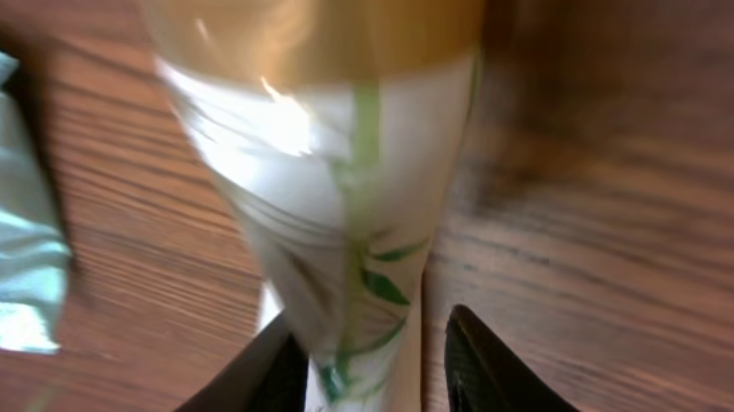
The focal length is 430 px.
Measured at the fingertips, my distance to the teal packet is 13 cm.
